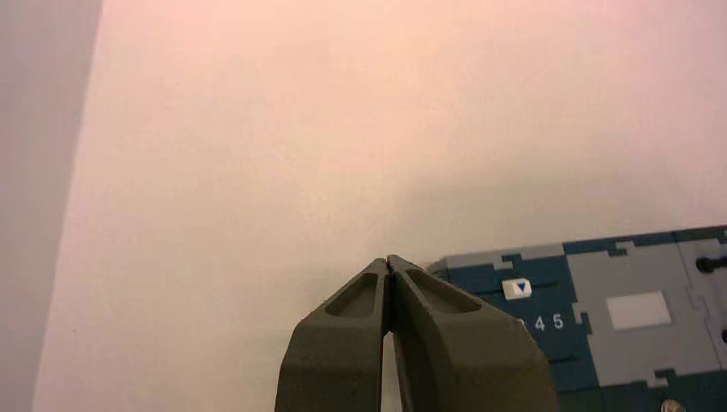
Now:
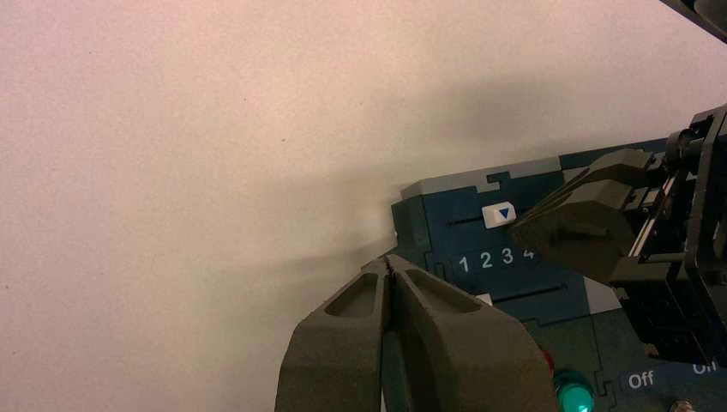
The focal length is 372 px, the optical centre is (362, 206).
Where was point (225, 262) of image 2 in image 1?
[265, 324]
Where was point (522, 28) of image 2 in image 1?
[528, 140]
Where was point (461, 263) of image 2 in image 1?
hidden
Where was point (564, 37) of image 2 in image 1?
[564, 149]
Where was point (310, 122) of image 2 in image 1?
[350, 206]
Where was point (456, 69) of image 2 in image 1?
[474, 169]
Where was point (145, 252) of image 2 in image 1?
[196, 310]
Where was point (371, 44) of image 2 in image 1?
[404, 147]
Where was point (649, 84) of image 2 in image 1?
[640, 190]
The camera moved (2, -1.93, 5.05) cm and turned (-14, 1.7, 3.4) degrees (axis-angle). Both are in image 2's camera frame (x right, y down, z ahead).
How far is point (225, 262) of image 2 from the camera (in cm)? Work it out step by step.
In image 1: (265, 324)
Lens distortion: small
Without the rotation = (265, 324) rotated by (14, -1.7, -3.4) degrees = (262, 236)
Shift in x = 262 − 225 = 37 px
Pixels from centre = 262 − 362 = -100 px
Depth = (focal length × move right − pixels from centre × move ahead) / shift = (372 × 2 − (-100) × 5.05) / 37 = (744 − (-505)) / 37 = 1249 / 37 = 33.8 cm
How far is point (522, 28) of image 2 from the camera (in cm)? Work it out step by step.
In image 1: (528, 140)
Lens distortion: small
Without the rotation = (528, 140) rotated by (14, -1.7, -3.4) degrees = (520, 31)
Shift in y = 31 − 28 = 3 px, too small to triangulate
Depth by eye ≈ 35.7 cm
